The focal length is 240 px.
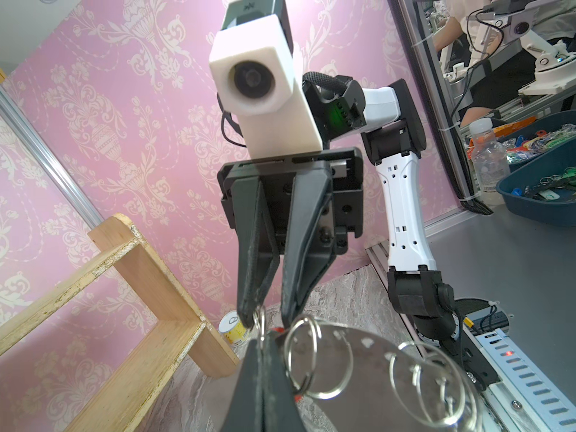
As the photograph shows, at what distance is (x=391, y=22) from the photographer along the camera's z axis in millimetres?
571

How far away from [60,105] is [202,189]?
0.45 metres

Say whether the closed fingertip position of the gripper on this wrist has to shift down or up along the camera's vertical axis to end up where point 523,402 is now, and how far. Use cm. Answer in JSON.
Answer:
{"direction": "down", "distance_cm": 18.4}

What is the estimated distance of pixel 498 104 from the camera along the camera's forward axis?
1097 millimetres

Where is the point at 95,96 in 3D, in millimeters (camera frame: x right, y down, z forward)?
(-537, -312, 615)

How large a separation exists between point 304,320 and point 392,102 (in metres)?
0.43

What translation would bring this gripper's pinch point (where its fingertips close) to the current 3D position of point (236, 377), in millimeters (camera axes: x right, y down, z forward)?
(-114, 310, 480)

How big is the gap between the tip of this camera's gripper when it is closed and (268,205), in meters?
0.09

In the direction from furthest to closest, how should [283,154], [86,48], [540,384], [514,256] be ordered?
1. [86,48]
2. [514,256]
3. [540,384]
4. [283,154]

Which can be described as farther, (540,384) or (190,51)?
(190,51)

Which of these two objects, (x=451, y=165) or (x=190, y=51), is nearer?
(x=190, y=51)

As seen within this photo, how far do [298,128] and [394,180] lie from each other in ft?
1.16

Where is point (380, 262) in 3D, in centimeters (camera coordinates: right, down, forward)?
(25.3, 12.0, 71.1)

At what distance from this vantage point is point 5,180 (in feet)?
1.81

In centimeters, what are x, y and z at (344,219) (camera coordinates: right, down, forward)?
(3.8, 0.2, 17.2)

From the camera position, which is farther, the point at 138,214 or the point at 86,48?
the point at 138,214

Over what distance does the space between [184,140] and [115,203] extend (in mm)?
318

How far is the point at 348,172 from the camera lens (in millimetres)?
162

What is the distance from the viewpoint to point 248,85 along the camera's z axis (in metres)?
0.11

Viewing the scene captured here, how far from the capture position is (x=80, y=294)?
0.63 meters

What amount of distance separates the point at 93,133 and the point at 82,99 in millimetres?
88

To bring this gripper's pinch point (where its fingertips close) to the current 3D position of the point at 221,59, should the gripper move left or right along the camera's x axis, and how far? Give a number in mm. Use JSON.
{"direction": "left", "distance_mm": 17}

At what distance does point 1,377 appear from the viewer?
432mm

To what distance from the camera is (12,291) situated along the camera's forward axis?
0.49 m

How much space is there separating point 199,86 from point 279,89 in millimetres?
613

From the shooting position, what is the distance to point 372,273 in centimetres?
69.2

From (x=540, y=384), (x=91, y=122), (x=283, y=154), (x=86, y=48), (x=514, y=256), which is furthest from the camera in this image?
(x=91, y=122)
